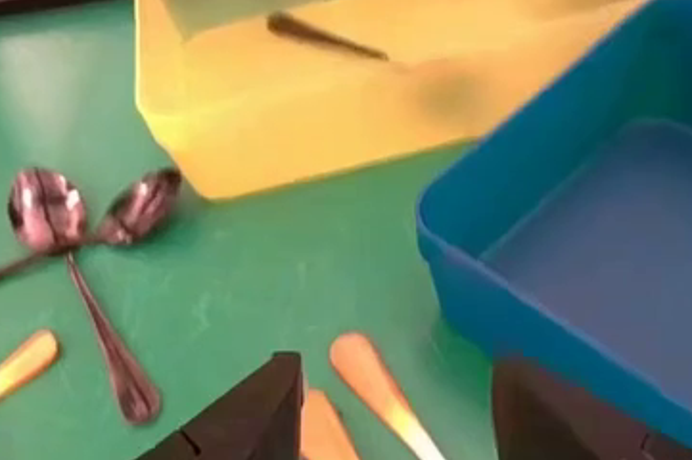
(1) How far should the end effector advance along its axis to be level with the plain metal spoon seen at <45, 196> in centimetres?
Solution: 22.6
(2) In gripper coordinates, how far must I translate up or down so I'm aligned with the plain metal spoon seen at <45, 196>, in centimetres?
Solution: down: 2.1
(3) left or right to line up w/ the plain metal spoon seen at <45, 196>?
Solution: left
